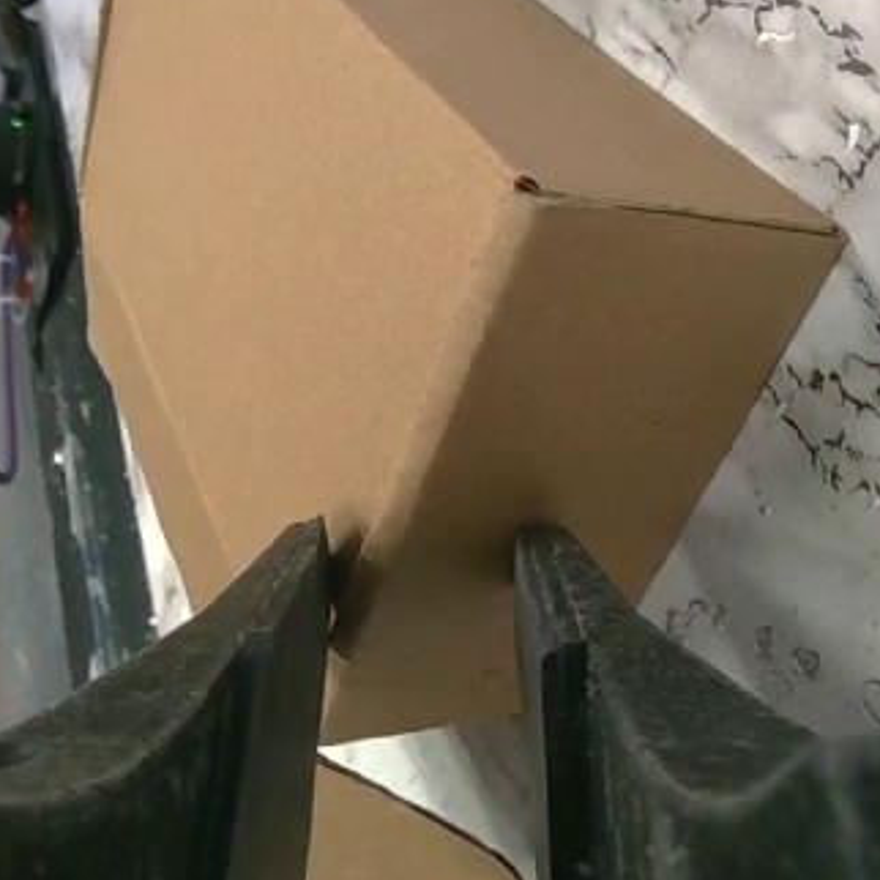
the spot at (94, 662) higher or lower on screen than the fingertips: Lower.
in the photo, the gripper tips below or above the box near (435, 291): Below.
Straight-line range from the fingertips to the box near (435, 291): 0.040 m.
